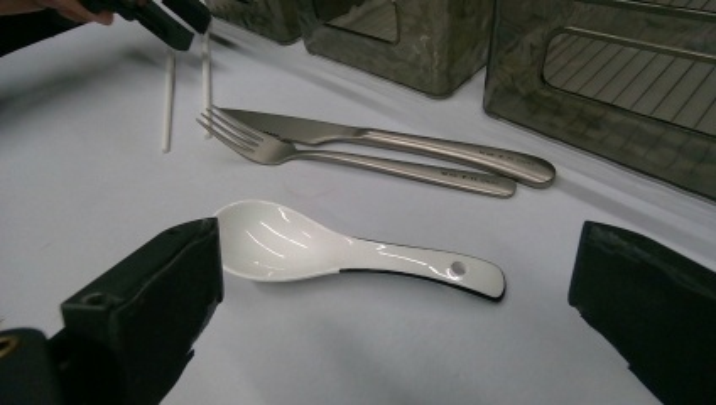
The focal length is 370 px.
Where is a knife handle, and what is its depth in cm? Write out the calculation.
Location: (515, 164)
Opposite edges: (368, 130), (555, 176)
Size in pixels = √((555 − 368)² + (176 − 130)²) = 193 px
Actual size ≈ 10.7 cm
Distance = focal length × actual size ÷ size in pixels = 370 × 10.7 ÷ 193 = 20.5 cm
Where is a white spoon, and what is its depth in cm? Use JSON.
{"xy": [279, 248], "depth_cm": 17.6}
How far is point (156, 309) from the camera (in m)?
0.063
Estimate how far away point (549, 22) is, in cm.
16.7
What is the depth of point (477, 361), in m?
0.135
